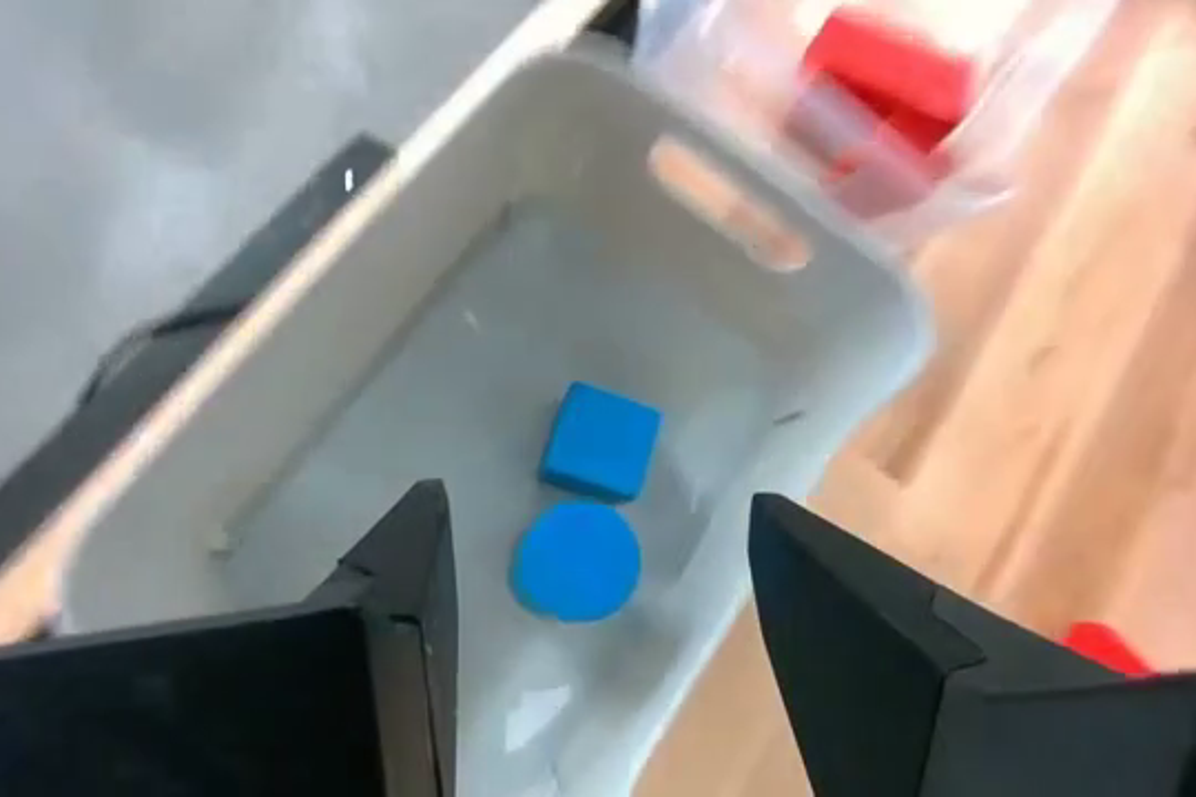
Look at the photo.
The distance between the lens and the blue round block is 182 millimetres.
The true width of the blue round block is 31 millimetres.
